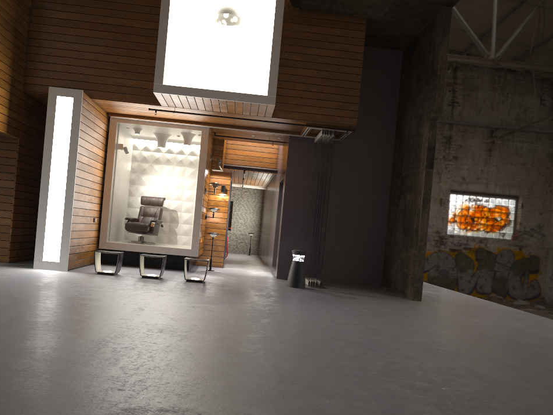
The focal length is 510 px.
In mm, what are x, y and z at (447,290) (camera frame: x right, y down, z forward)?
(3928, 1902, 11738)

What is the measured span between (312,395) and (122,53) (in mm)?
7931

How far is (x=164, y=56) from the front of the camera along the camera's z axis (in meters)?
8.47

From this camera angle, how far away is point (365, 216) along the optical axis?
11.0 meters

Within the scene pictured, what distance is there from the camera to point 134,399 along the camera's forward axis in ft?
9.15

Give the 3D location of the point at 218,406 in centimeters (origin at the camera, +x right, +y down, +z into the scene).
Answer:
(-32, 110, 279)

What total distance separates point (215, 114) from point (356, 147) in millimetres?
3180

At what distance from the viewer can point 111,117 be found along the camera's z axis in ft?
34.5

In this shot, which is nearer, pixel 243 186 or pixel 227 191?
pixel 227 191

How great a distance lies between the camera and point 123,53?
9.35 meters

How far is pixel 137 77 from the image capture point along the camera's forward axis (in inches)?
368

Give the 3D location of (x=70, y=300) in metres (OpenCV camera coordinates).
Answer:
(-2.34, 1.06, 5.75)

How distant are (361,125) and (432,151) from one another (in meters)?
2.30

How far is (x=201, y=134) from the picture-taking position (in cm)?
1065

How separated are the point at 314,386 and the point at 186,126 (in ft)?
26.7

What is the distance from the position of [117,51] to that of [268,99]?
3000 millimetres

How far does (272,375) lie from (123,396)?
1.08 metres

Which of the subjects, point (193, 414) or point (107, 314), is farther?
point (107, 314)

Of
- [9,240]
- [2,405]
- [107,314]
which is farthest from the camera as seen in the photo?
[9,240]

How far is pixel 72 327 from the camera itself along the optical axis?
4.42m

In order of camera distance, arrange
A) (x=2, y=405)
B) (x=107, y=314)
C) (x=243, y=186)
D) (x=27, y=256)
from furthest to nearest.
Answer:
(x=243, y=186) > (x=27, y=256) > (x=107, y=314) > (x=2, y=405)

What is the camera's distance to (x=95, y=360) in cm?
348

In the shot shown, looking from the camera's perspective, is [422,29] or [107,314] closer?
[107,314]
